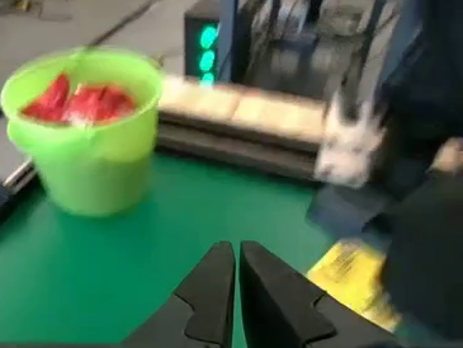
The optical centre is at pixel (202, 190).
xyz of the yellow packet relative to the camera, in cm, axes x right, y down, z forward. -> (12.4, 7.3, 35.6)
